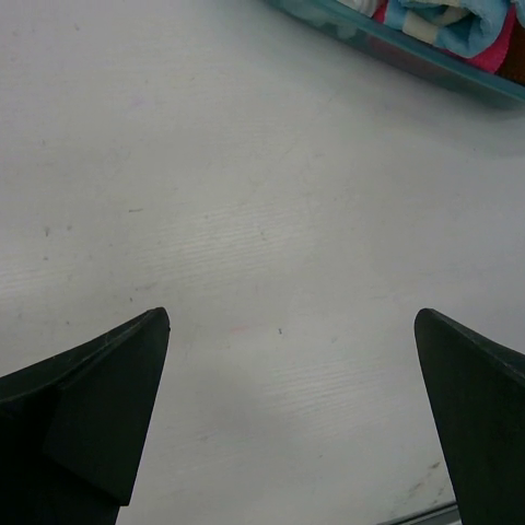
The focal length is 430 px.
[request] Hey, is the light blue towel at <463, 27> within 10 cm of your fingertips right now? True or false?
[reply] false
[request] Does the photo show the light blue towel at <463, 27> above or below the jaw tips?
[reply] above
